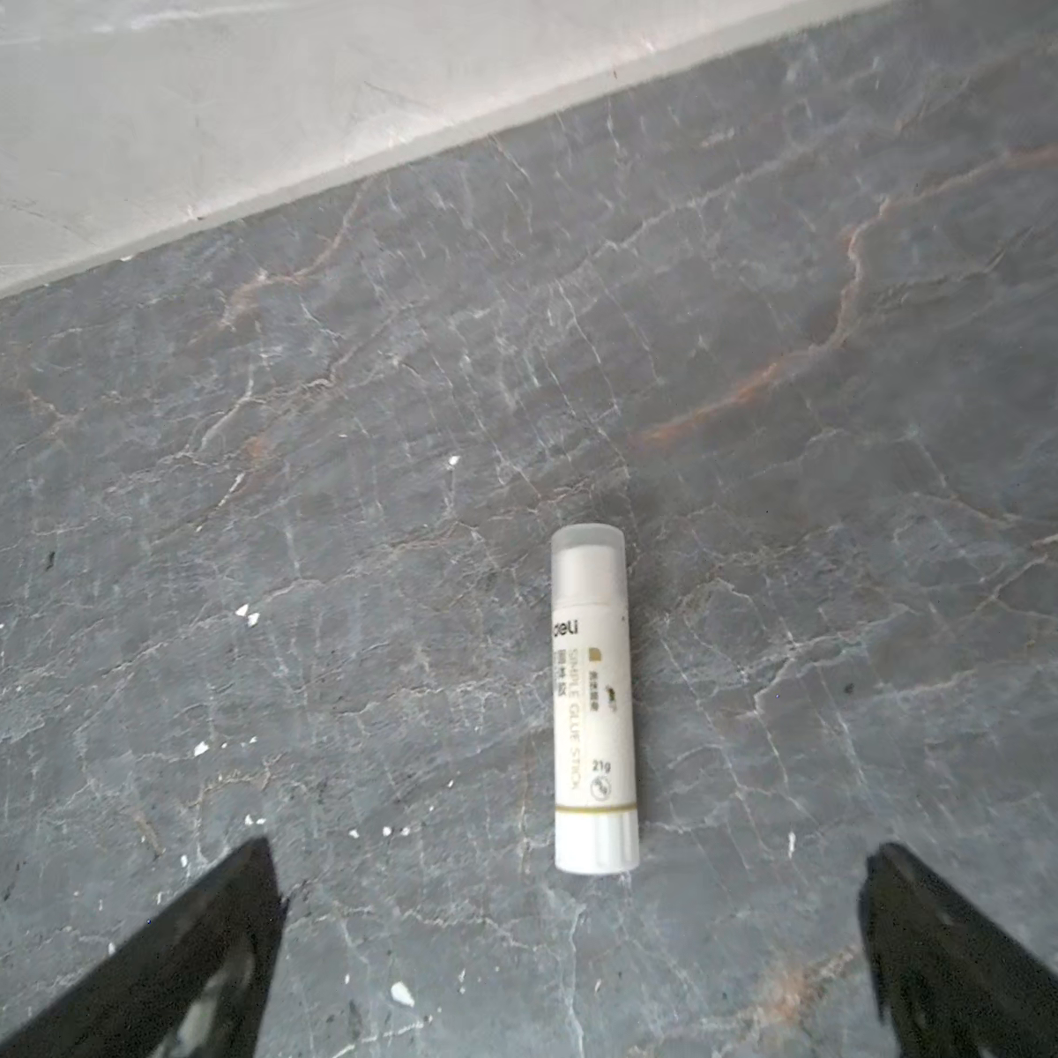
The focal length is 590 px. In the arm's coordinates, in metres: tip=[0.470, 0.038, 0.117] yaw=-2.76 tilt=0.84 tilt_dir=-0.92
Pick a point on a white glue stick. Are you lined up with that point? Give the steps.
White glue stick: at (592, 697)
Going straight down, the gripper lands at: (659, 810)
Gap right in the image ~ -0.016 m
Gap up in the image ~ 0.031 m
Image right, in the arm's axes = (cos(yaw), sin(yaw)) = (cos(-2.76), sin(-2.76)) = (-0.928, -0.372)
Image up, in the arm's axes = (-sin(yaw), cos(yaw)) = (0.372, -0.928)
Move = gap right * image right + gap up * image up = -0.016 * (-0.928, -0.372) + 0.031 * (0.372, -0.928) = (0.026, -0.023) m
Target = tip + move = (0.470, 0.038) + (0.026, -0.023) = (0.496, 0.015) m
Distance to move = sqrt(0.026**2 + (-0.023)**2) = 0.035 m
Lined up (within 0.02 m)? 0.035 >= 0.02, so no
